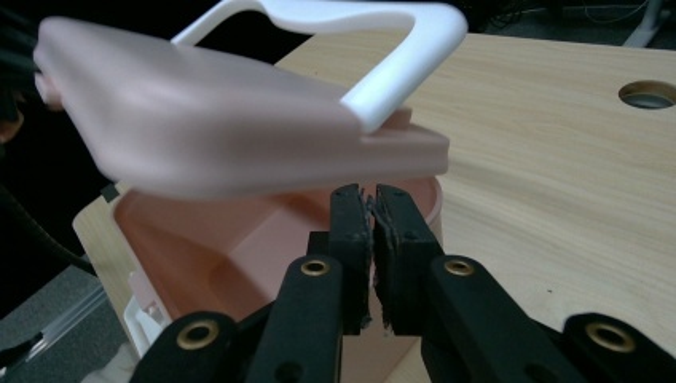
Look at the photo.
> Depth to the table at (558, 160), please.
33.1 cm.
> In this picture, how far from the camera is the surface at (43, 347)?
114.1 cm.
> the surface at (498, 24) further from lens than the surface at (622, 260)
Reply YES or NO.
YES.
> Guess how far the surface at (536, 24) is from the lens.
158.2 cm.
> Please give distance of the surface at (622, 260) from the table at (558, 160).
11.1 cm.
> Camera-to-surface at (289, 64) range?
64.1 cm.
